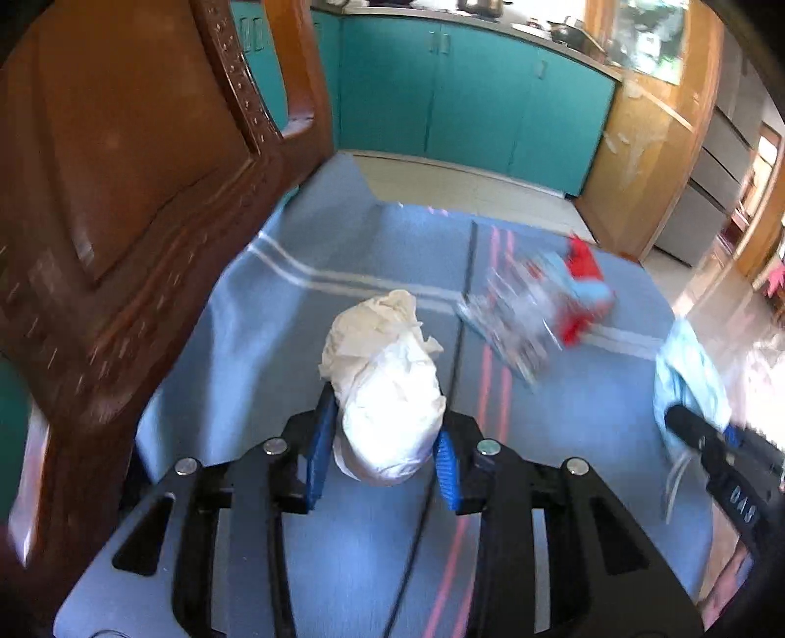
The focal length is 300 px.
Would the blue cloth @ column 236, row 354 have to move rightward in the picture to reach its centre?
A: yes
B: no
A
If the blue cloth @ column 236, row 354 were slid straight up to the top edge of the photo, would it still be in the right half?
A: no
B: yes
A
